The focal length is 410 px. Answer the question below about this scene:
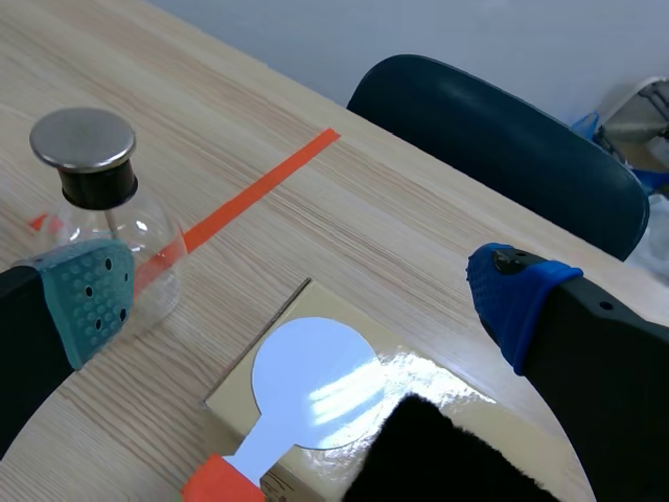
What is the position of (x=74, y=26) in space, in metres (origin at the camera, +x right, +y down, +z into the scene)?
(-0.372, -0.310, 0.563)

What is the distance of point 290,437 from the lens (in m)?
0.189

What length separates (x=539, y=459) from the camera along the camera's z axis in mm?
208

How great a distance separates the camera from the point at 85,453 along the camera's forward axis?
0.255 m

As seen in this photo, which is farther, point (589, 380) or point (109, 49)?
point (109, 49)

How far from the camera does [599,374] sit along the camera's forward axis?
73mm

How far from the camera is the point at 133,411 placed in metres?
0.276

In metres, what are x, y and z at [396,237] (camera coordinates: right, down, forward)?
(0.060, -0.012, 0.439)

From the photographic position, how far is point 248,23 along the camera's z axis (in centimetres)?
93.6

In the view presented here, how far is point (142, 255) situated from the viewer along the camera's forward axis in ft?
0.863

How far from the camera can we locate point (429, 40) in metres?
1.128

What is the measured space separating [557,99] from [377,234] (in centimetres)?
141.7

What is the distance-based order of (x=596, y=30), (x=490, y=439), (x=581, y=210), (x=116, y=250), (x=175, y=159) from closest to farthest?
1. (x=116, y=250)
2. (x=490, y=439)
3. (x=175, y=159)
4. (x=581, y=210)
5. (x=596, y=30)

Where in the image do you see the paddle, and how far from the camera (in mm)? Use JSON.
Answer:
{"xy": [310, 380], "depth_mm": 208}

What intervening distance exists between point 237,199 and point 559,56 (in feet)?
4.521

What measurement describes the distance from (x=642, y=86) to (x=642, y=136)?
0.340m

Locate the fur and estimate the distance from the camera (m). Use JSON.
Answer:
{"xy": [438, 452], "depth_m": 0.192}

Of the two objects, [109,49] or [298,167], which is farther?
[109,49]

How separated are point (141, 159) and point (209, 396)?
32.3cm

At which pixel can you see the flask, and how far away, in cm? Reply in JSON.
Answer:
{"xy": [92, 188], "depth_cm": 22.1}
